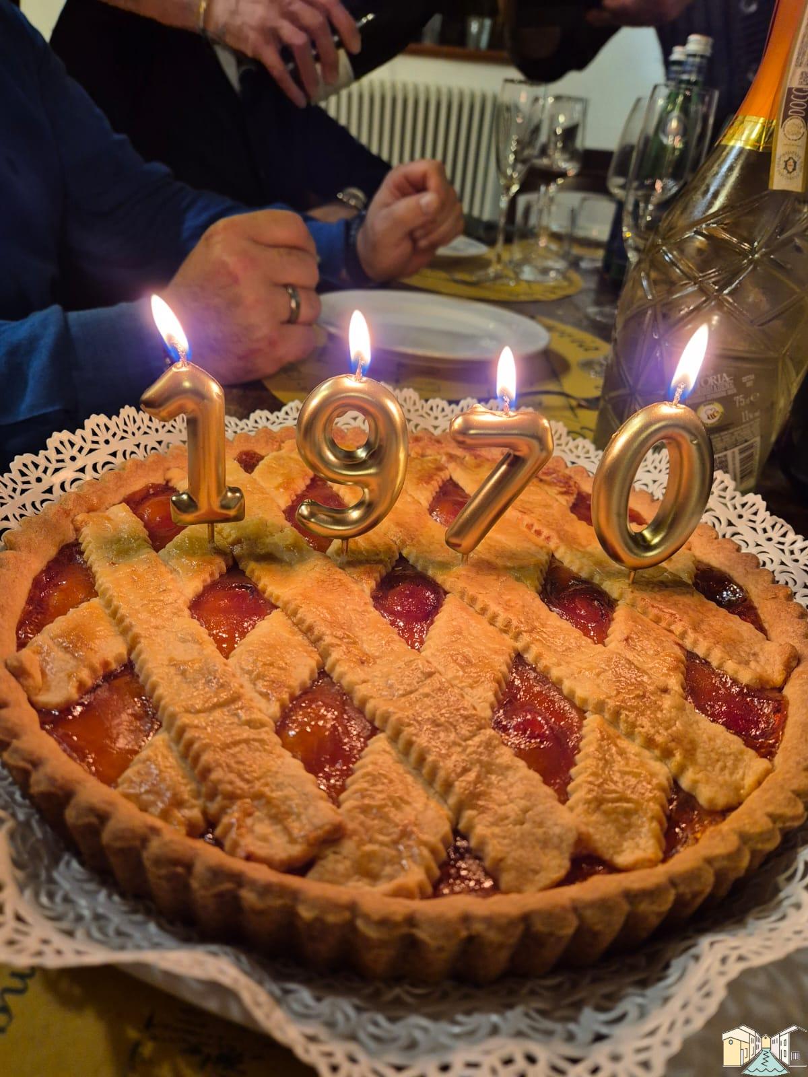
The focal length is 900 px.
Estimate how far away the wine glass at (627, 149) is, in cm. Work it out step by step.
Edges: (639, 96), (613, 198)
True span: about 6.8 cm
Apparent span = sqrt((639 - 613)^2 + (198 - 96)^2) = 105 px
Depth = focal length * true span / apparent span = 900 * 6.8 / 105 = 58.3 cm
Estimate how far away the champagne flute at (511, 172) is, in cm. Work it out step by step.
Edges: (525, 82), (487, 280)
True span: about 15.1 cm
Apparent span = sqrt((525 - 487)^2 + (280 - 82)^2) = 202 px
Depth = focal length * true span / apparent span = 900 * 15.1 / 202 = 67.3 cm
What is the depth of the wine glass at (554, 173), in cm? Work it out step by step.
Edges: (562, 95), (539, 281)
True span: about 14.5 cm
Apparent span = sqrt((562 - 539)^2 + (281 - 95)^2) = 187 px
Depth = focal length * true span / apparent span = 900 * 14.5 / 187 = 69.8 cm
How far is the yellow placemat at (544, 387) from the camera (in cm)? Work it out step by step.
Edges: (265, 382), (595, 421)
True span: about 18.5 cm
Apparent span = sqrt((595 - 265)^2 + (421 - 382)^2) = 332 px
Depth = focal length * true span / apparent span = 900 * 18.5 / 332 = 50.2 cm
